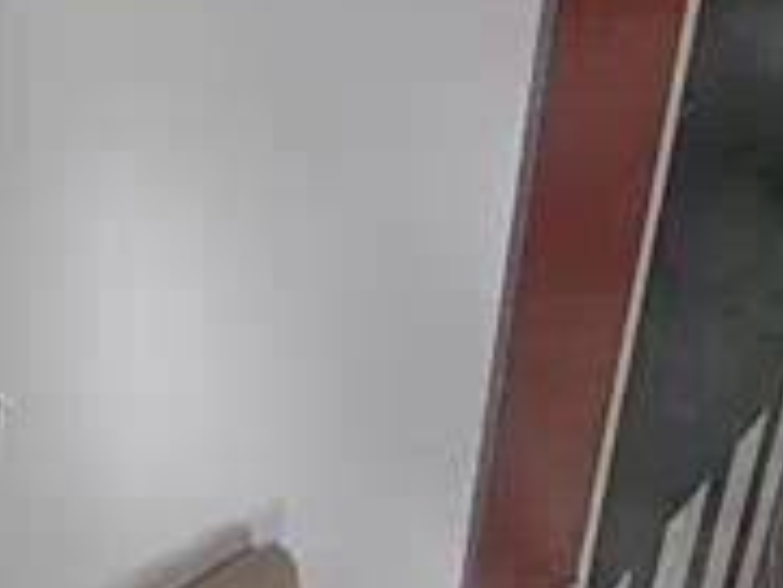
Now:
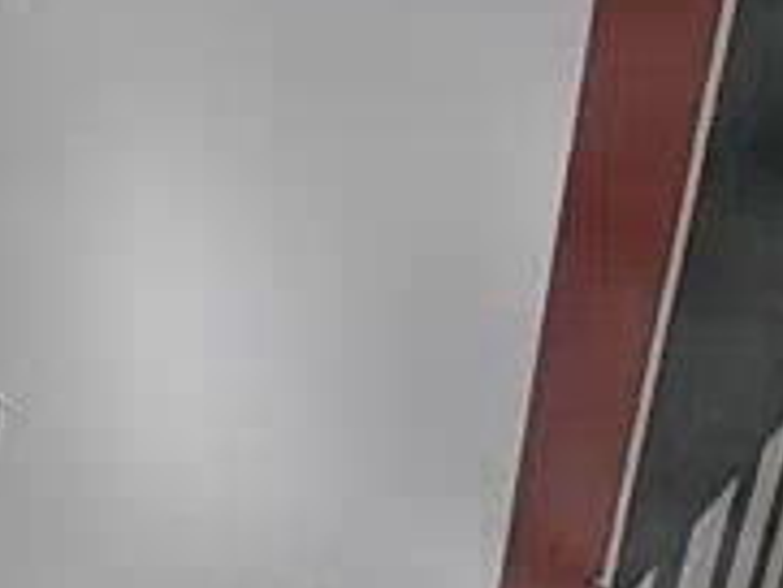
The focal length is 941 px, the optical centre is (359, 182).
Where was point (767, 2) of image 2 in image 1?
[728, 10]
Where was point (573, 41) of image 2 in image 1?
[525, 38]
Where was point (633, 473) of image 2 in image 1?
[605, 478]
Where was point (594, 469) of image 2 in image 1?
[566, 474]
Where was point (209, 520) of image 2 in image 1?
[172, 507]
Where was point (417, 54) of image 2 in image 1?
[370, 48]
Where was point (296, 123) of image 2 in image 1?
[251, 114]
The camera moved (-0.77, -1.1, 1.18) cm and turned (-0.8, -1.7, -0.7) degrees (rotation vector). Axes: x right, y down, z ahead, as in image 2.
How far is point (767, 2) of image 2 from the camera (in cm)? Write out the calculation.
Match in image 1: (728, 10)
Lens distortion: small
Corrected for the turn = (728, 10) rotated by (0.8, 1.7, 0.7) degrees = (764, -1)
Shift in x = 764 - 767 = -3 px, too small to triangulate
Depth ≈ 326.5 cm
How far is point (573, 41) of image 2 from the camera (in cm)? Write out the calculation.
Match in image 1: (525, 38)
Lens distortion: small
Corrected for the turn = (525, 38) rotated by (0.8, 1.7, 0.7) degrees = (556, 26)
Shift in x = 556 - 573 = -17 px
Pixels from centre = 556 - 359 = 197 px
Depth = (focal length * move right - pixels from centre * move ahead) / shift = (941 * (-0.77) - 197 * 1.18) / (-17) = (-724.57 - 232.46) / (-17) = -957.03 / (-17) = 56.3 cm
